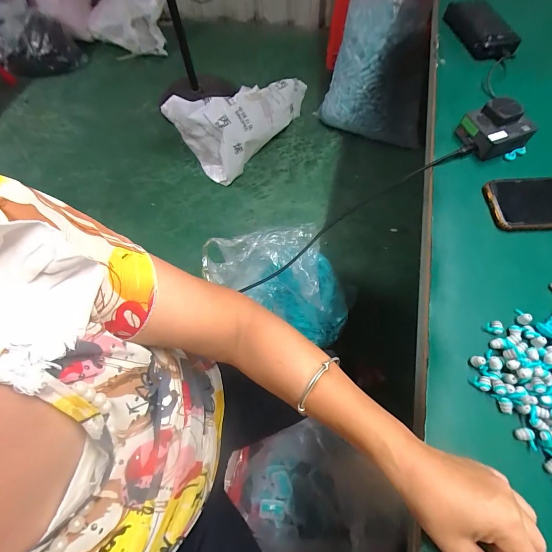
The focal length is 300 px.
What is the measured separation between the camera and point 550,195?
414mm

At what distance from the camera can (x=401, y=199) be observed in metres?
1.259

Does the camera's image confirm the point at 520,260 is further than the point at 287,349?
Yes

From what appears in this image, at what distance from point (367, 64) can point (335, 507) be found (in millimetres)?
1423

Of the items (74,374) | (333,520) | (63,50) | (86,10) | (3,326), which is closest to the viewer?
(3,326)

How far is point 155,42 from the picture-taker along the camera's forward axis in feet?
5.249

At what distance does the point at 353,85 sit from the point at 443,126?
32.50 inches

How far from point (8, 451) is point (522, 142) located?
64.5 centimetres

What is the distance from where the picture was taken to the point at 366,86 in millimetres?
1224

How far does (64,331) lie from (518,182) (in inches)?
21.91

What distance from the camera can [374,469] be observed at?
0.648 m

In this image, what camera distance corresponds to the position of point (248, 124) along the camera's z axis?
1.221m

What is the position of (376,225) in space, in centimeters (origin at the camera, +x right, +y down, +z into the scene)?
(41.7, -21.1, 122.5)

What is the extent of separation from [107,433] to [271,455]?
579 mm

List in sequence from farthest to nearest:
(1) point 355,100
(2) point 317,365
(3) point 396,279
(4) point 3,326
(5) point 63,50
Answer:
(5) point 63,50
(1) point 355,100
(3) point 396,279
(2) point 317,365
(4) point 3,326

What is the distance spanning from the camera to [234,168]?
4.284 feet

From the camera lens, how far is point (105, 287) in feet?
0.669

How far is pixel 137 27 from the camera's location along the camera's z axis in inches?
62.91

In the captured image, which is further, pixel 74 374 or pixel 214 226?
pixel 214 226

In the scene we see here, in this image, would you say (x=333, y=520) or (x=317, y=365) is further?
(x=333, y=520)

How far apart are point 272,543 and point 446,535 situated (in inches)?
22.03

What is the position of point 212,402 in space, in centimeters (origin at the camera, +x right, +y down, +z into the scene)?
(-8.7, 17.4, 40.7)

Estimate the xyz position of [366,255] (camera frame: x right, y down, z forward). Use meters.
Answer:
(0.361, -0.083, 1.174)
